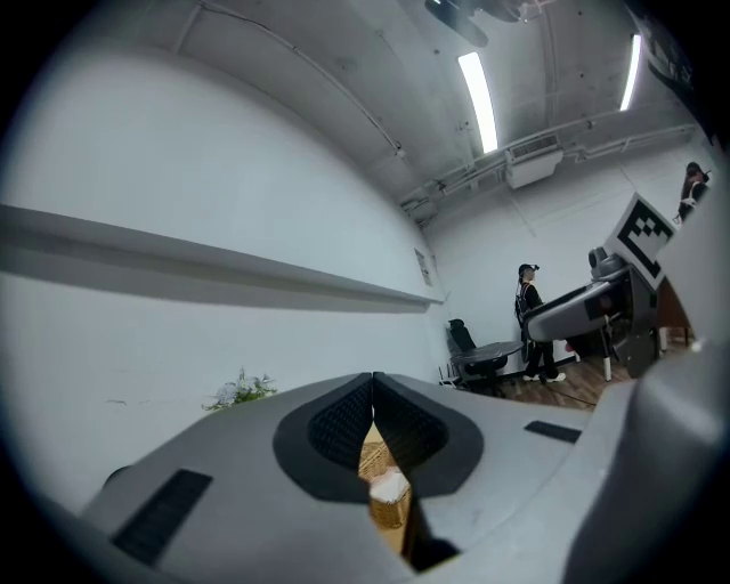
Operator: Is the spot at pixel [504, 364] or is the spot at pixel [300, 410] the farther one from the camera? Reply in plain English.
Robot: The spot at pixel [504, 364] lies farther out.
Operator: Which object, the spot at pixel [307, 177] or the spot at pixel [391, 243], has more distance to the camera? Reply in plain English.
Robot: Looks like the spot at pixel [391, 243].
Operator: depth of the spot at pixel [316, 176] relative to the spot at pixel [224, 212], how much more
Reply in plain English.
Robot: 0.554 meters.
Operator: What's the depth to the spot at pixel [437, 163]? Reply in plain English.
Robot: 2.076 meters, roughly.
Operator: How far is it from the spot at pixel [391, 243] over to the spot at pixel [437, 163]? Reply in plain English.
Robot: Roughly 1.613 meters in a straight line.
Operator: How far is the spot at pixel [307, 177] located from the spot at pixel [224, 212]? Reply in plain English.
Robot: Looks like 0.667 meters.
